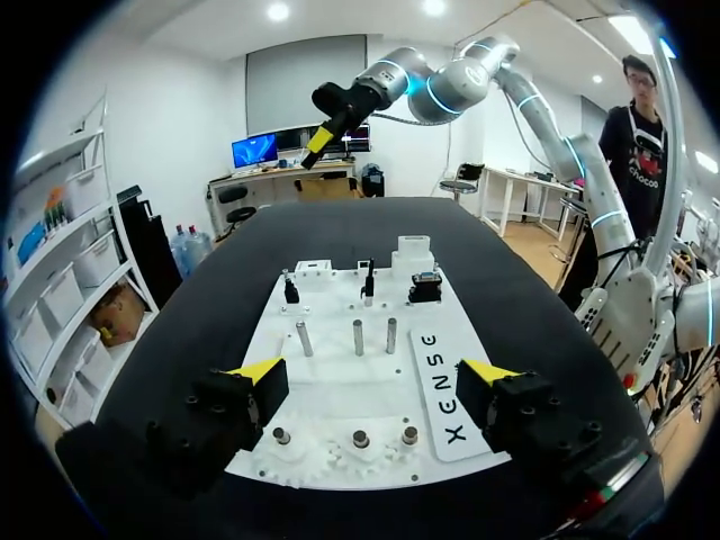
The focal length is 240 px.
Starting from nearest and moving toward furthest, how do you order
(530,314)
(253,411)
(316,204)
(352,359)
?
(253,411), (352,359), (530,314), (316,204)

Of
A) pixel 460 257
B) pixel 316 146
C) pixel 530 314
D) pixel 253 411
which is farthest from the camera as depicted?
pixel 460 257

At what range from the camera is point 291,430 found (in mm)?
148

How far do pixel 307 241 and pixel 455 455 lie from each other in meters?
0.46

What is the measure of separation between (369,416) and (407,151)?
3.06m

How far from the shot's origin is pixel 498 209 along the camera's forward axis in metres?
2.70

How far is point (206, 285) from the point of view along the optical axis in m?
0.35

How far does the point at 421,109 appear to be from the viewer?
15.45 inches

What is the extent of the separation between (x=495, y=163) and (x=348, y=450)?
287.8cm

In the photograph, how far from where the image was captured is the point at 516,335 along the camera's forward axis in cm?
23.6

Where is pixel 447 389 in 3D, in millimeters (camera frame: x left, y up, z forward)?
(-66, -100, 181)

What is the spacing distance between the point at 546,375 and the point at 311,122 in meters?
3.38

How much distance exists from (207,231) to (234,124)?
1.53 meters

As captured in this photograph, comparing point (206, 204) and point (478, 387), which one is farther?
point (206, 204)

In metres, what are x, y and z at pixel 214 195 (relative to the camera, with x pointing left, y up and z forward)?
(1.829, 0.933, 2.214)

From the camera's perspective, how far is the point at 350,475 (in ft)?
0.39

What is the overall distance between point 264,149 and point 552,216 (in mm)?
4403

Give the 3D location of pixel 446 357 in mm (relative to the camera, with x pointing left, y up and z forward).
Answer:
(-74, -81, 215)

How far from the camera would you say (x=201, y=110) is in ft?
5.47

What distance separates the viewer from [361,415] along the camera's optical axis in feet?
0.54

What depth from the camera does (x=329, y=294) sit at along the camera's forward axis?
12.31 inches

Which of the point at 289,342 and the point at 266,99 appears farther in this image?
the point at 266,99

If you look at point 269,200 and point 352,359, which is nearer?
point 352,359
